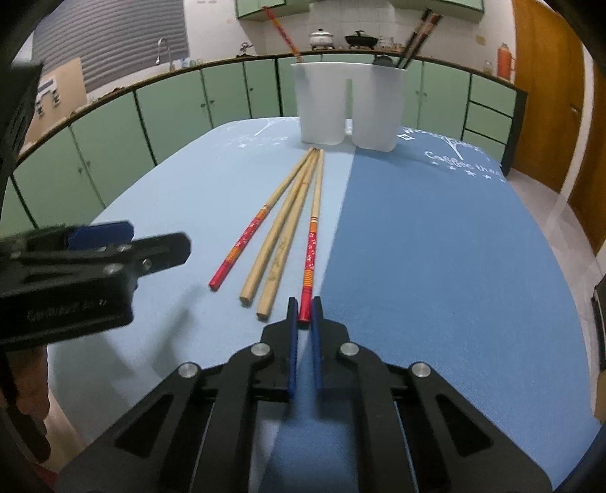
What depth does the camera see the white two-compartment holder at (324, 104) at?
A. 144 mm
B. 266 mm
B.

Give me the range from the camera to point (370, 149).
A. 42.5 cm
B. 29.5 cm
B.

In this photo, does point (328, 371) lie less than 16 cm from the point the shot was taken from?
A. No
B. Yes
B.

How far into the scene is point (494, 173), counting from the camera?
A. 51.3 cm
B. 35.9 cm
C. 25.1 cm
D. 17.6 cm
C.

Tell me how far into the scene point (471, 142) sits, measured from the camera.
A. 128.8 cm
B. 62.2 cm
A.

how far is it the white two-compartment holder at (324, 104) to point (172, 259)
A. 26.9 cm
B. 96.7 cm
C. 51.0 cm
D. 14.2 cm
A.

